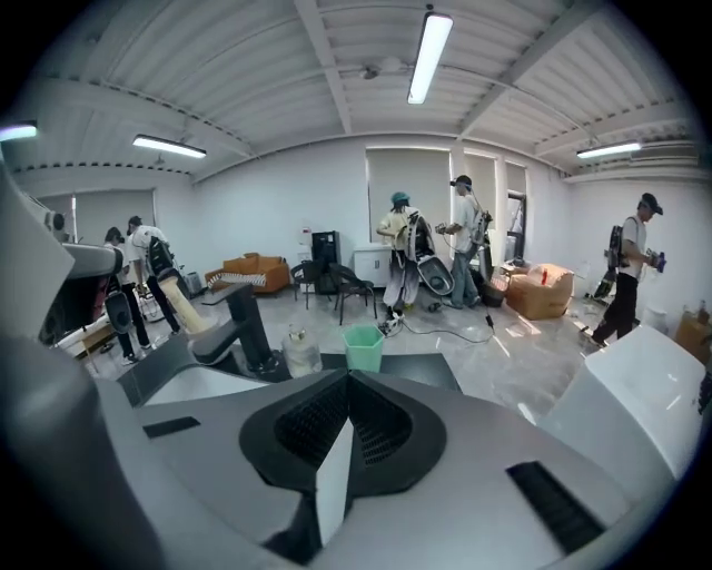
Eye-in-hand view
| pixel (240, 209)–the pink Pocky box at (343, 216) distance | not in frame |
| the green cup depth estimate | 0.8 ft |
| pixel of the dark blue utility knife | dark blue utility knife not found |
